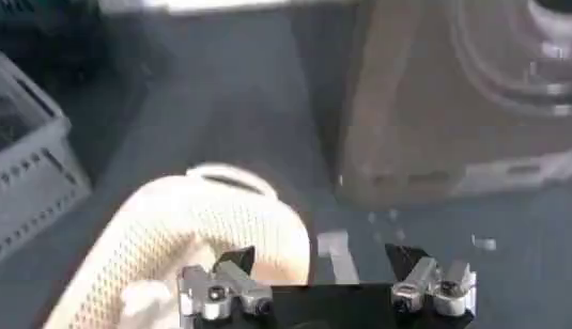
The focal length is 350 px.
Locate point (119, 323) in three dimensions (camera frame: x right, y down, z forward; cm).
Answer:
(-22.9, 21.8, 49.3)

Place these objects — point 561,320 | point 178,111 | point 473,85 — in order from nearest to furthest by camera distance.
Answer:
point 473,85 < point 561,320 < point 178,111

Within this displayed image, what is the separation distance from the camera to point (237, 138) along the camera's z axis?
875 mm

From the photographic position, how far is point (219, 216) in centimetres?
52.6

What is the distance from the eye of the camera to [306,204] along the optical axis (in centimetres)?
76.1

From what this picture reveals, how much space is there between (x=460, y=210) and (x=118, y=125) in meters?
0.830

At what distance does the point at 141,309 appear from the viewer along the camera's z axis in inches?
19.54

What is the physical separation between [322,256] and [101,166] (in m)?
0.540

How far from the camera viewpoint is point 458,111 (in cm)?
44.8

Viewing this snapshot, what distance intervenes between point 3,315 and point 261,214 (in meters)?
0.490

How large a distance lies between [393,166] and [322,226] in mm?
246

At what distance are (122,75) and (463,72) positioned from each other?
910 millimetres

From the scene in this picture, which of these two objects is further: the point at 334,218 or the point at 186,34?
the point at 186,34

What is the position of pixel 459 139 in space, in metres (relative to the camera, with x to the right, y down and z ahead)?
(0.250, -0.036, 0.496)

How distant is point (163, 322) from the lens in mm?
492

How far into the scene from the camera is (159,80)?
3.281 ft

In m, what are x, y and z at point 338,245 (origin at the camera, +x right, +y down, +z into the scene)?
(0.105, 0.160, 0.695)

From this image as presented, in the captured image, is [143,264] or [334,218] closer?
[143,264]

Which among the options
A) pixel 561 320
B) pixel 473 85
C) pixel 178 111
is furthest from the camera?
pixel 178 111

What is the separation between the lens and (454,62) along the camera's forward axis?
1.255 feet

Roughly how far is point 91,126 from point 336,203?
629mm

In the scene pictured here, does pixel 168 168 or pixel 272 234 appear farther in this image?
pixel 168 168

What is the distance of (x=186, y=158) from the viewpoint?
838 mm
